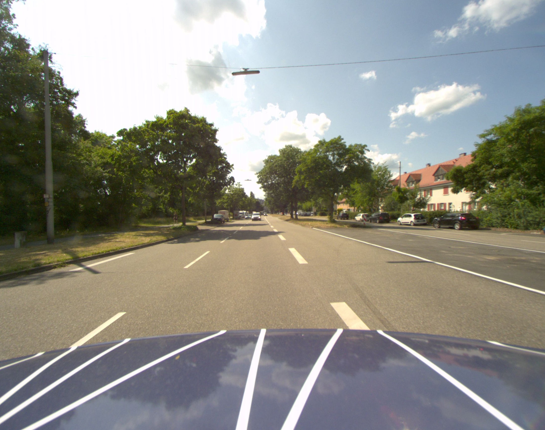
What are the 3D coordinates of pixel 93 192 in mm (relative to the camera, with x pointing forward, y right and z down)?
(21492, -17559, -2183)

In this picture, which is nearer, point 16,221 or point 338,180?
point 16,221

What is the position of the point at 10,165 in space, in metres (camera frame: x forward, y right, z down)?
(13.19, -16.00, -3.00)

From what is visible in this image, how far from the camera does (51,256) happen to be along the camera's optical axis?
8.34m

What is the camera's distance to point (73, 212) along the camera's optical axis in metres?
19.9

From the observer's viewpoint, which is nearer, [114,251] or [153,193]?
[114,251]

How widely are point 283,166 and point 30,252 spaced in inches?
1152

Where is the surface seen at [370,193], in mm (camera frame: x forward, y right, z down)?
(45154, 19000, -4176)

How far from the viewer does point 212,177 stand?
1279 inches

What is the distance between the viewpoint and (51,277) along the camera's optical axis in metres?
6.42

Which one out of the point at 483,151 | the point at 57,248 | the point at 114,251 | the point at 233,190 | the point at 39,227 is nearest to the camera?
the point at 114,251

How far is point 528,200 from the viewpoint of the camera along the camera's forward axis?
716 inches

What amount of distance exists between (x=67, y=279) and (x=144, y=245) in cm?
561

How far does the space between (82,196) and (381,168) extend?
46003 mm

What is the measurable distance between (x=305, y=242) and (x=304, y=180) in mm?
15484

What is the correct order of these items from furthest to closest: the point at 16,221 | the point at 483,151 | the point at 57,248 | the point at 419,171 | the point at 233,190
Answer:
the point at 233,190
the point at 419,171
the point at 483,151
the point at 16,221
the point at 57,248

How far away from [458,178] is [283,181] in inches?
1001

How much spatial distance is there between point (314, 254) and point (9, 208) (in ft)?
62.0

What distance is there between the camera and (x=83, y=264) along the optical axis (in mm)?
7947

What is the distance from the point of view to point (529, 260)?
24.3 ft

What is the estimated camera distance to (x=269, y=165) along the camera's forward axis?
3524cm

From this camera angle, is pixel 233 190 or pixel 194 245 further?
pixel 233 190

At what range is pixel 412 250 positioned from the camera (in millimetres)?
9191
